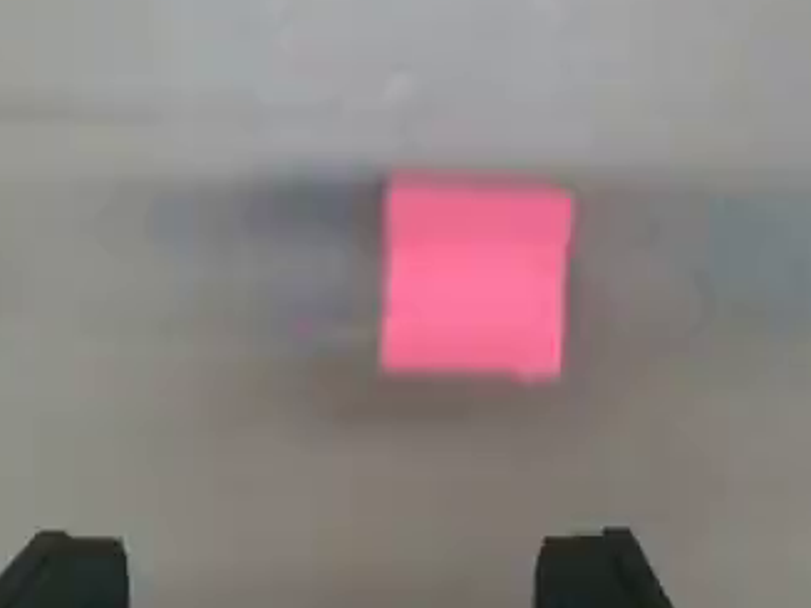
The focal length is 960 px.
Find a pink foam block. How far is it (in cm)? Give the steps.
Location: (477, 251)
Opposite edges: (386, 273), (564, 282)
Span in the image = √((564 − 386)² + (282 − 273)²) = 178 px
True span ≈ 5.8 cm
Depth = focal length × true span / span in the image = 960 × 5.8 / 178 = 31.3 cm
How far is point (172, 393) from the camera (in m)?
0.445
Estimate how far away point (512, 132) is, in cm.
42.5
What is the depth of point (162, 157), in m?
0.428
